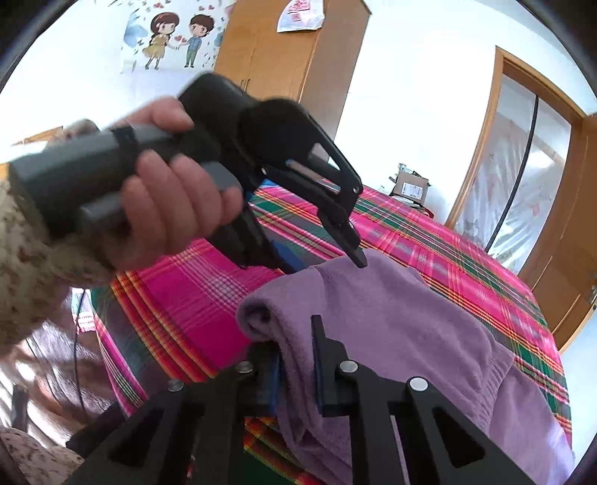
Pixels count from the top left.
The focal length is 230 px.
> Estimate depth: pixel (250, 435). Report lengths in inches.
I'd say 4.4 in.
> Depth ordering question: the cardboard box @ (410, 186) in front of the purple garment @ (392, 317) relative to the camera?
no
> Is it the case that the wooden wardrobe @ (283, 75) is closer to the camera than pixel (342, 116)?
yes
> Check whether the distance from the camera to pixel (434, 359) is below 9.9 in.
yes
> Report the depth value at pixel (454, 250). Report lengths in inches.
The depth is 18.4 in.
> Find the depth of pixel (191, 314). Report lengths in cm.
It's about 18.1 cm away.
